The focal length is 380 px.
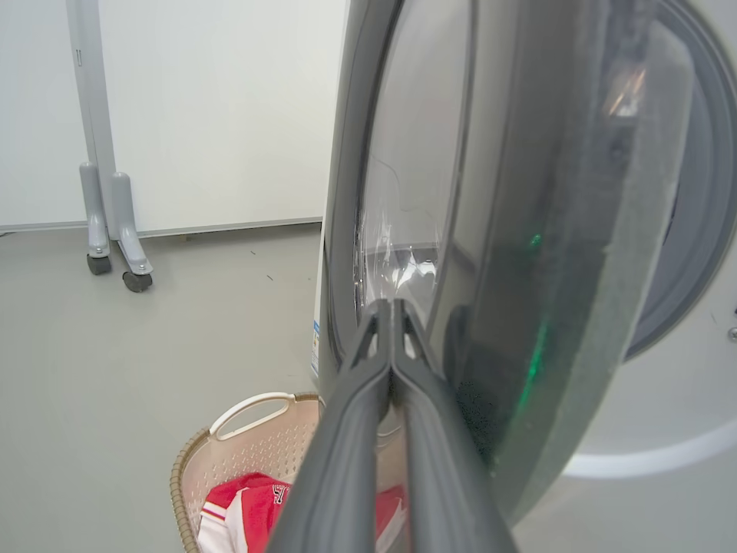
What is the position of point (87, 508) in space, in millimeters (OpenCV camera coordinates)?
(-308, 252, 388)

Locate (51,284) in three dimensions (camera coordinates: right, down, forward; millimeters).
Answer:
(-710, 18, 843)

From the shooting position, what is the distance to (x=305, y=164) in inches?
42.92

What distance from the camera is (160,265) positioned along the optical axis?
0.970m

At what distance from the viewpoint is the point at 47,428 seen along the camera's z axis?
48.2cm

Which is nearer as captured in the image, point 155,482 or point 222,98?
point 155,482

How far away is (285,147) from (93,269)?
552 millimetres

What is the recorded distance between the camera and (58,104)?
82.0 cm

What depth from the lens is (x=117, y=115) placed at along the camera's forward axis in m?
0.823

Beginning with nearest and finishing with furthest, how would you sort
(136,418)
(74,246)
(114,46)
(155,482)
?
(155,482) < (136,418) < (114,46) < (74,246)

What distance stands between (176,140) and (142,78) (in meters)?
0.133

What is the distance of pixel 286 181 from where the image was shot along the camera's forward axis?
1072 mm

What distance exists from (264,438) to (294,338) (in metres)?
0.340

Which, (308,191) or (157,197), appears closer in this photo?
(157,197)

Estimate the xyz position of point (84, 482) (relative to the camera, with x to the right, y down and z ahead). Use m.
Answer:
(-0.331, 0.239, 0.416)

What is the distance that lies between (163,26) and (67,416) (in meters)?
0.781

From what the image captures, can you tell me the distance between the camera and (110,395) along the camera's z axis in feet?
1.798

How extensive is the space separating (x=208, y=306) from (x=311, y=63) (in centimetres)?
67.4

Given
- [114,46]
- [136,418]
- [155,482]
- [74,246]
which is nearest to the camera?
[155,482]

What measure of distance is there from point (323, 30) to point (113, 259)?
30.40 inches

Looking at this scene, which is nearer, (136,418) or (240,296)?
(136,418)

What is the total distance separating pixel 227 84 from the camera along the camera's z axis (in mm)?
922

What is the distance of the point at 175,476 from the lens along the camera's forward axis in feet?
1.037
